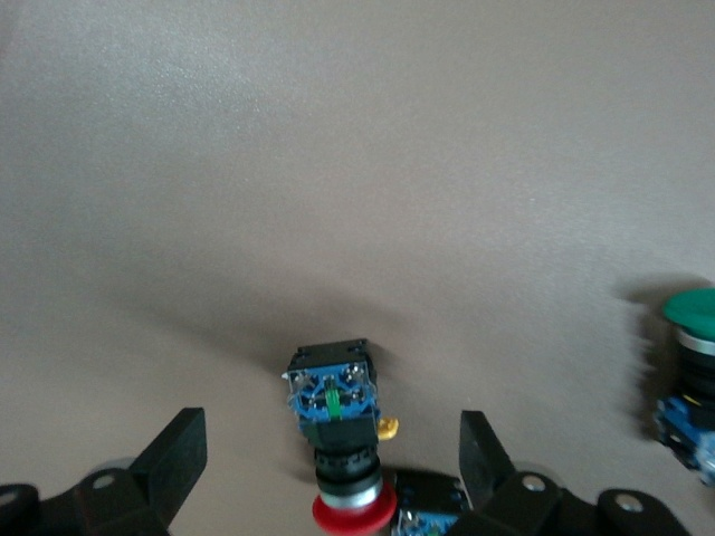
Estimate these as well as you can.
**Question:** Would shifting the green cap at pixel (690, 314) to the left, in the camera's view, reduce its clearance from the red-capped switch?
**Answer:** yes

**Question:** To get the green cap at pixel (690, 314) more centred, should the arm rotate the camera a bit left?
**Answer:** no

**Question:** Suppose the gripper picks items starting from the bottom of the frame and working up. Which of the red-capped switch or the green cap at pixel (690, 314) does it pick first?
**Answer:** the red-capped switch

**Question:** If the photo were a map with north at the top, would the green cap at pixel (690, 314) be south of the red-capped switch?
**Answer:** no

